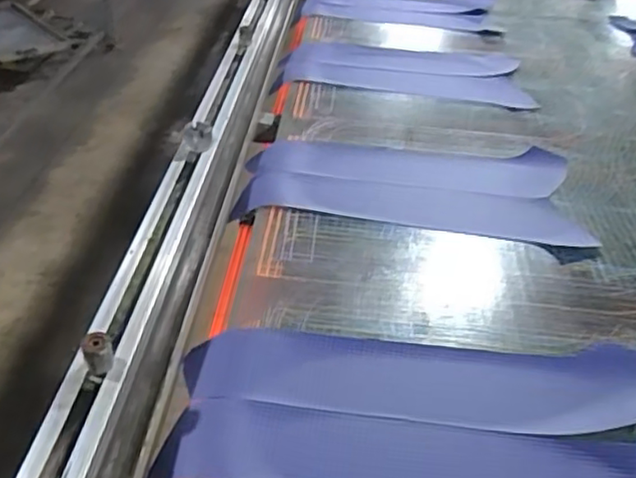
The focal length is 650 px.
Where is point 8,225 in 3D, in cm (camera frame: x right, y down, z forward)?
(-100.1, -4.2, 207.6)

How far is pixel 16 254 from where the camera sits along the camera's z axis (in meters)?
2.002

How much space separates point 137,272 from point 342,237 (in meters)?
0.252

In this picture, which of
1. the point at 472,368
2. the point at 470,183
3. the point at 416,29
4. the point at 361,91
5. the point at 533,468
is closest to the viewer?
the point at 533,468

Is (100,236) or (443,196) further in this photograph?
(100,236)

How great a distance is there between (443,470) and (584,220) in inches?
17.45

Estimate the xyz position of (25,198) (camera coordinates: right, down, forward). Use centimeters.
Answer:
(-97.4, -13.4, 213.7)

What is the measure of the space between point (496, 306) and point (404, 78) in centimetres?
60.9

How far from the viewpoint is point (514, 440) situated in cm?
58.7

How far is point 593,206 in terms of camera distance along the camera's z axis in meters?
0.889

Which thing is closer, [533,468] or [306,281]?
[533,468]

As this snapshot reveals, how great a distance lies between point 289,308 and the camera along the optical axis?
0.700 m

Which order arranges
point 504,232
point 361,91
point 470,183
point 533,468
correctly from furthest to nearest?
point 361,91, point 470,183, point 504,232, point 533,468

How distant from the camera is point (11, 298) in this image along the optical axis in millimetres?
1797

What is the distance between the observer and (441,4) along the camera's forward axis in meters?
1.598

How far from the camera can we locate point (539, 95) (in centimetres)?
119.5

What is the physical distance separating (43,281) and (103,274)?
0.621ft

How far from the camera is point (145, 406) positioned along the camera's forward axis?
584 mm

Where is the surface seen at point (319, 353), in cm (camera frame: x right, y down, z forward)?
(0.1, 11.2, 64.0)

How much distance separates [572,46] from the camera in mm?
1367

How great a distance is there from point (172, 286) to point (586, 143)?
699 mm

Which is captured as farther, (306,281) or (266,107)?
(266,107)

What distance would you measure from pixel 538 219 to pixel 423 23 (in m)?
0.795
